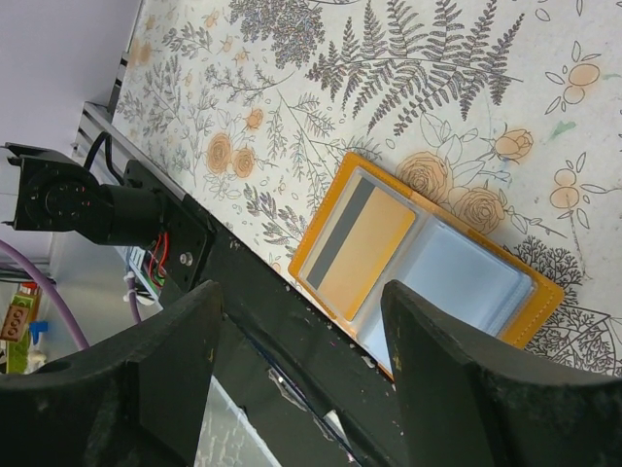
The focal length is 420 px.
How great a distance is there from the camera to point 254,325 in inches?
13.96

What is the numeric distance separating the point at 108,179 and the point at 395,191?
0.442 metres

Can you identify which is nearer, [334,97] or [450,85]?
[450,85]

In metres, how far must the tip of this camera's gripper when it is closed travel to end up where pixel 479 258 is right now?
0.120

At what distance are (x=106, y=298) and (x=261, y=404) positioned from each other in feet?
1.033

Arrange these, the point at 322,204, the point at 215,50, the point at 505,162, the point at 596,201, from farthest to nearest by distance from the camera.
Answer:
the point at 215,50 > the point at 322,204 > the point at 505,162 > the point at 596,201

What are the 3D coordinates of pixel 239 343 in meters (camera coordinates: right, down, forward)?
(-0.062, 0.095, 0.361)

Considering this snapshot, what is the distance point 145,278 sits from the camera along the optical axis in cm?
48.5

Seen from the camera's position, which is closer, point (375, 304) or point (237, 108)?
point (375, 304)

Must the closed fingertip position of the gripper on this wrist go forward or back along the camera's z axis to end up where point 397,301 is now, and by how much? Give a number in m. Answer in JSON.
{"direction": "back", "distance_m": 0.026}

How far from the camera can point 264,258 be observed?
0.352m

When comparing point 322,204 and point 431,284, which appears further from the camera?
point 322,204

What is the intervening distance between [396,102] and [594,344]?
0.178m

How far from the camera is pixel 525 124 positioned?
0.740ft

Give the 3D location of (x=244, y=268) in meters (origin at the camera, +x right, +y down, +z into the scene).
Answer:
(-0.059, 0.030, 0.369)

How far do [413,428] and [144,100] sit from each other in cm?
51.3

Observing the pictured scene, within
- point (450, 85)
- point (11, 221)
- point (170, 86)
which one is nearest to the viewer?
point (450, 85)

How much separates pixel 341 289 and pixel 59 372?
0.738ft

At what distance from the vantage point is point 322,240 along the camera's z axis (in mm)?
299

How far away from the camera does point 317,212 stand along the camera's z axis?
0.305m

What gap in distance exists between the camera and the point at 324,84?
1.052 feet

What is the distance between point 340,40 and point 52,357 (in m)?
0.670

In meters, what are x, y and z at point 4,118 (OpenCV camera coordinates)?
(-0.438, -0.164, 0.587)

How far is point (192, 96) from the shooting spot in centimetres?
43.9

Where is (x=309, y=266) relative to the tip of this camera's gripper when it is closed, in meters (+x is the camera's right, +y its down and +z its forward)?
(0.002, 0.004, 0.156)

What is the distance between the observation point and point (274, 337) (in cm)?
33.9

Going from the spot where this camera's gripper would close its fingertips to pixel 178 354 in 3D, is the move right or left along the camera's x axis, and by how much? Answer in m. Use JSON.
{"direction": "left", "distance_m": 0.028}
